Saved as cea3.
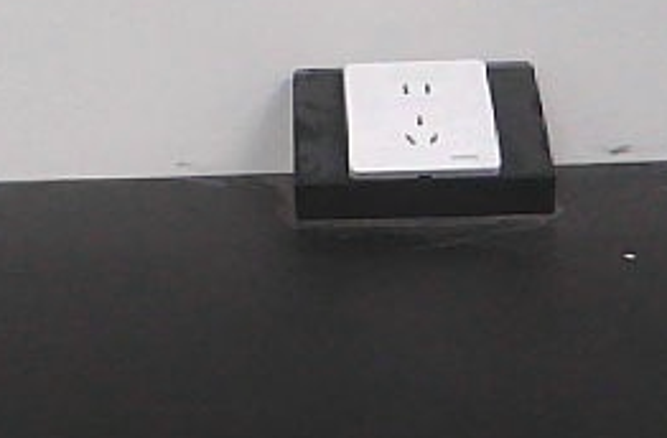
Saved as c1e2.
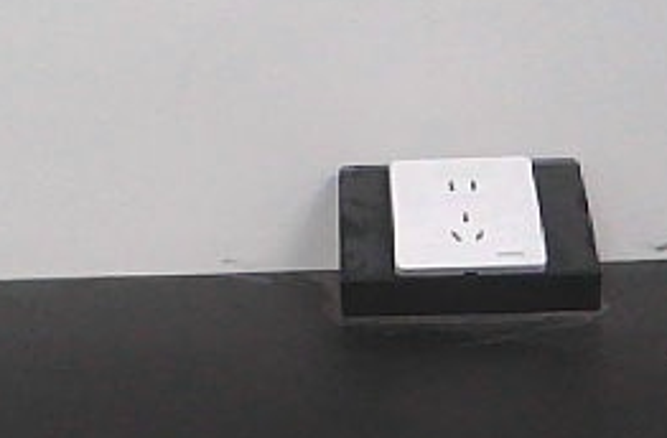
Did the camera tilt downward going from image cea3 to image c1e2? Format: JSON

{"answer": "no"}

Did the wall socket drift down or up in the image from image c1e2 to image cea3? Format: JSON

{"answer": "up"}

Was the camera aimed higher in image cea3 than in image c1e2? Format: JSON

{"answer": "no"}

